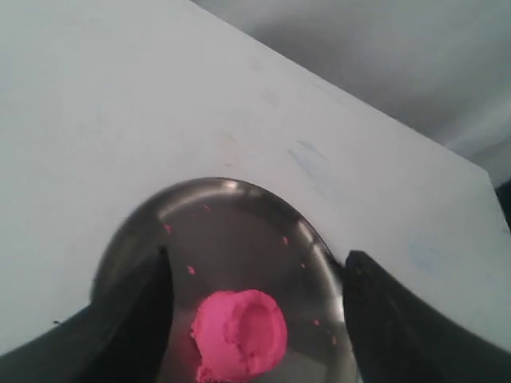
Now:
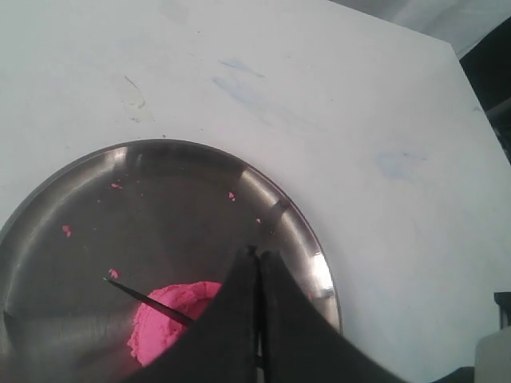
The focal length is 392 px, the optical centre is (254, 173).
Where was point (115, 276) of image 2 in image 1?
[191, 272]
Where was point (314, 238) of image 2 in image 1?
hidden
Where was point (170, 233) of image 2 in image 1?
[237, 255]
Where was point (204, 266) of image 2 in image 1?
[257, 290]
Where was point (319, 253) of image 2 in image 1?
hidden
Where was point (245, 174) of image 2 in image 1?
[302, 228]
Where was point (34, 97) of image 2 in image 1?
[167, 132]
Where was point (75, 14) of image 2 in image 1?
[204, 84]
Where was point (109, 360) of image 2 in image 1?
[177, 334]
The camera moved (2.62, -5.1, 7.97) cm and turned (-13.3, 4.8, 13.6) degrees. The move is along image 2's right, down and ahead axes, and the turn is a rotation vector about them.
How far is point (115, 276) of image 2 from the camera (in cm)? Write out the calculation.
In image 1: (191, 272)
Lens distortion: small
Without the rotation = (191, 272) rotated by (13.3, -4.8, -13.6) degrees = (174, 196)
Shift in y = 196 - 276 = -80 px
Pixels from centre = 196 - 173 = 23 px
Depth = (focal length · move down - pixels from centre · move ahead) / shift = (392 · (-5.1) - 23 · 7.97) / (-80) = (-1999.2 - 183.31) / (-80) = -2182.51 / (-80) = 27.3 cm
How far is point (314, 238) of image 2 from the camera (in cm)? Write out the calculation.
In image 1: hidden, so can't triangulate
Depth by eye ≈ 36.8 cm
